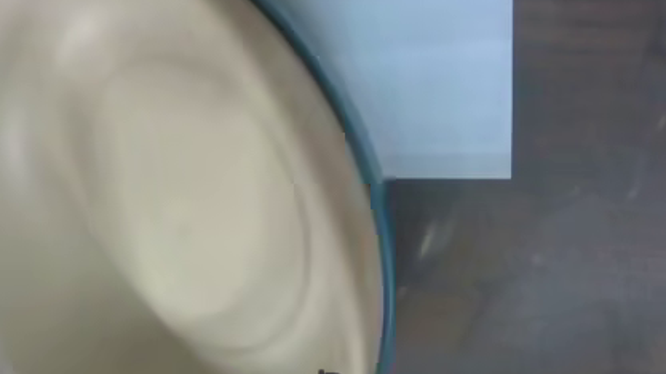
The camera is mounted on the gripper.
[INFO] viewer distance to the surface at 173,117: 20 centimetres
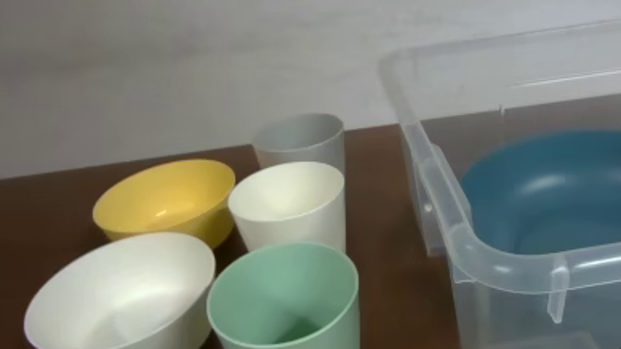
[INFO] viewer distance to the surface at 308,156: 39 centimetres
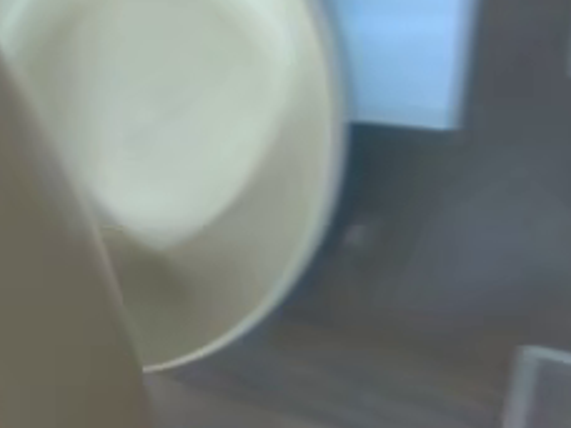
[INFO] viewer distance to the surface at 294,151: 31 centimetres
